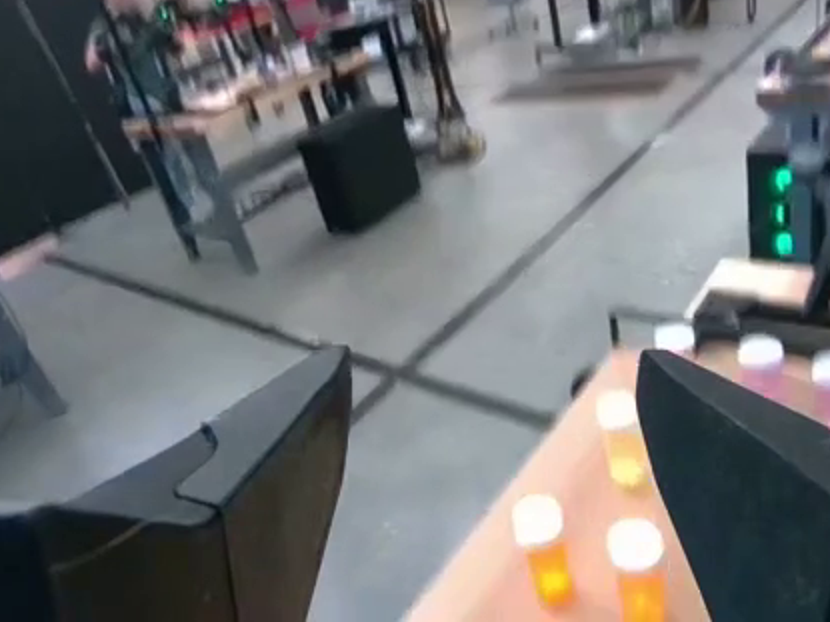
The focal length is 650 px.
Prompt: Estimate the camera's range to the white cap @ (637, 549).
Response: 31.7 cm

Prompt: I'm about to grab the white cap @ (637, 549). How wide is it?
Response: 2.7 cm

